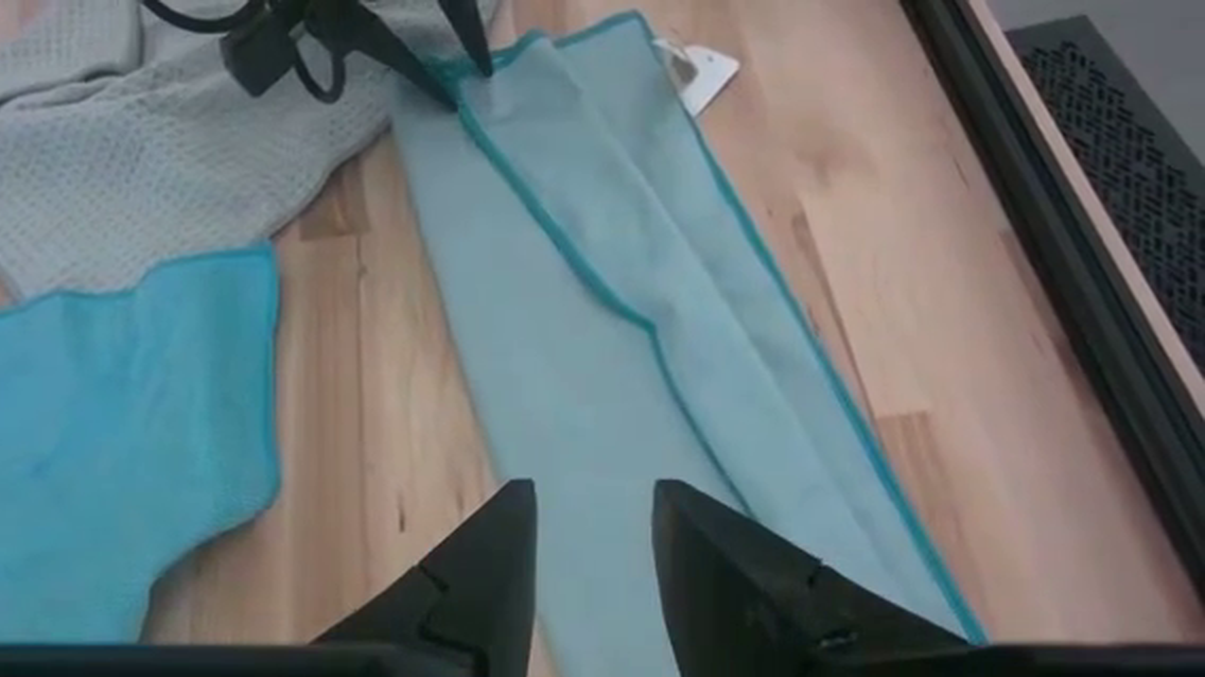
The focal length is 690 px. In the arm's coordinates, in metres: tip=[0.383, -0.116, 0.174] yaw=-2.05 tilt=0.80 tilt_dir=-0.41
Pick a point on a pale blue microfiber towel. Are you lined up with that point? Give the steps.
Pale blue microfiber towel: pixel (650, 374)
Where the gripper would land if lowered vertically: (587, 629)
Offset right in the image ≈ 0.033 m
Offset up in the image ≈ 0.111 m
Image right, in the arm's axes = (cos(yaw), sin(yaw)) = (cos(-2.05), sin(-2.05)) = (-0.461, -0.887)
Image up, in the arm's axes = (-sin(yaw), cos(yaw)) = (0.887, -0.461)
Move = offset right × image right + offset up × image up = 0.033 × (-0.461, -0.887) + 0.111 × (0.887, -0.461) = (0.083, -0.080) m
New position = tip + move = (0.383, -0.116) + (0.083, -0.080) = (0.466, -0.196) m
Distance to move = √(0.083² + (-0.080)²) = 0.115 m
Lined up (within 0.02 m)? 0.115 ≥ 0.02, so no
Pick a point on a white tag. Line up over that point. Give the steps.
White tag: pixel (703, 71)
Where the gripper would land if lowered vertically: (587, 629)
Offset right in the image ≈ 0.075 m
Offset up in the image ≈ 0.297 m
Image right, in the arm's axes = (cos(yaw), sin(yaw)) = (cos(-2.05), sin(-2.05)) = (-0.461, -0.887)
Image up, in the arm's axes = (-sin(yaw), cos(yaw)) = (0.887, -0.461)
Move = offset right × image right + offset up × image up = 0.075 × (-0.461, -0.887) + 0.297 × (0.887, -0.461) = (0.229, -0.203) m
New position = tip + move = (0.383, -0.116) + (0.229, -0.203) = (0.612, -0.319) m
Distance to move = √(0.229² + (-0.203)²) = 0.306 m
Already lined up (within 0.02 m)? 0.306 ≥ 0.02, so no
